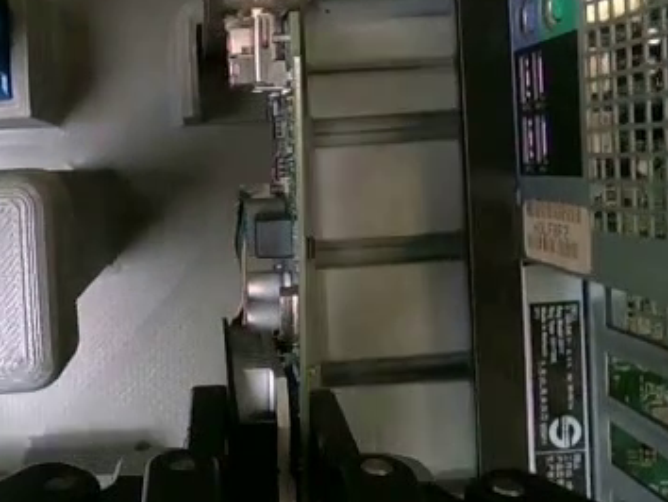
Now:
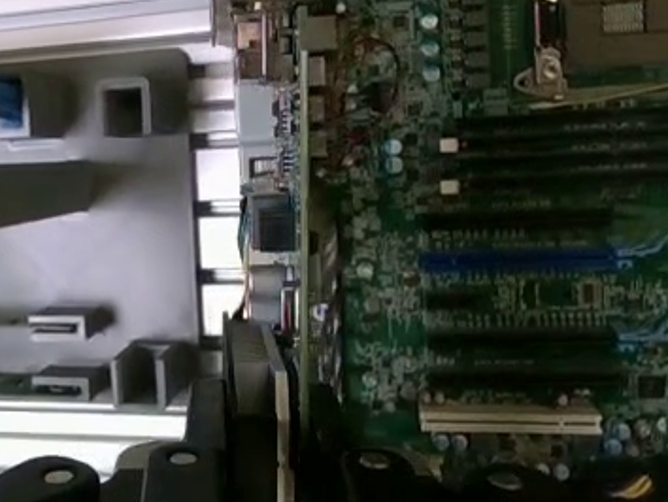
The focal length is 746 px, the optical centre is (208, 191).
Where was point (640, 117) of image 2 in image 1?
out of view
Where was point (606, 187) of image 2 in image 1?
out of view
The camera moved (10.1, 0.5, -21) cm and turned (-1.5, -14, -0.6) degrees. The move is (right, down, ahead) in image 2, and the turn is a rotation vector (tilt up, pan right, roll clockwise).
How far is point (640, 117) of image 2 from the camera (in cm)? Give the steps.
In image 1: out of view, so can't triangulate
Depth by eye ≈ 35.6 cm
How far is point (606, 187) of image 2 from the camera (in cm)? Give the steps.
In image 1: out of view, so can't triangulate
Depth by eye ≈ 36.3 cm
